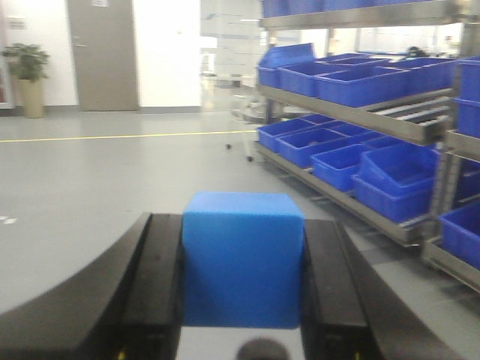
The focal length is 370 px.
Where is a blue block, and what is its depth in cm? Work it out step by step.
Pixel: (244, 236)
Endpoints: (240, 326), (244, 193)
Size in pixels = √((244 − 240)² + (326 − 193)²) = 133 px
True size ≈ 3.8 cm
Distance = focal length × true size ÷ size in pixels = 370 × 3.8 ÷ 133 = 10.6 cm
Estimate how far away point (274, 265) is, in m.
0.100
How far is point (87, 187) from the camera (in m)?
2.701
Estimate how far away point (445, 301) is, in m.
1.604
